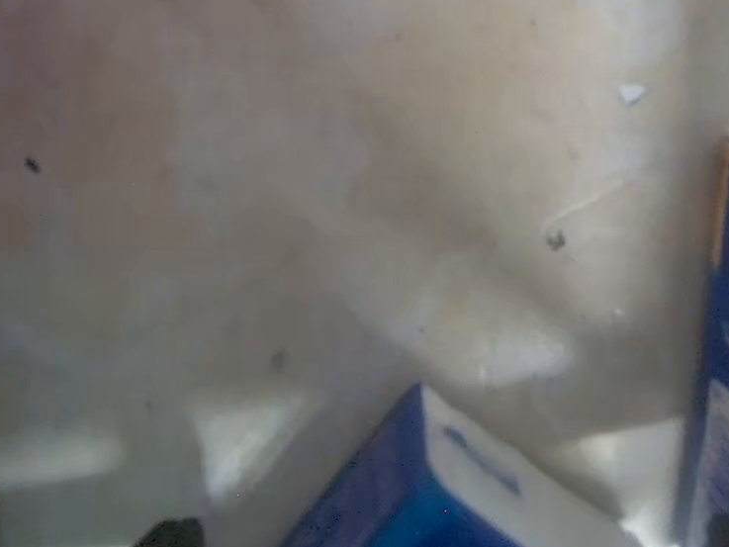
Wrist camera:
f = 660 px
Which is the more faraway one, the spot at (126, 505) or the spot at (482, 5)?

The spot at (126, 505)

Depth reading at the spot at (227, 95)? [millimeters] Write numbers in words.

Ninety millimetres

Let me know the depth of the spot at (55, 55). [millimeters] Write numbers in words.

Eighty-eight millimetres

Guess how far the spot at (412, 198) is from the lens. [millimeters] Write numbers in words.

Ninety-six millimetres

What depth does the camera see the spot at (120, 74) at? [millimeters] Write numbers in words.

Eighty-nine millimetres

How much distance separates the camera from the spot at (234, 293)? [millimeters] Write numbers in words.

One hundred millimetres

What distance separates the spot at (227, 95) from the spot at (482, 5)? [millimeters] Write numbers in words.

Thirty-six millimetres

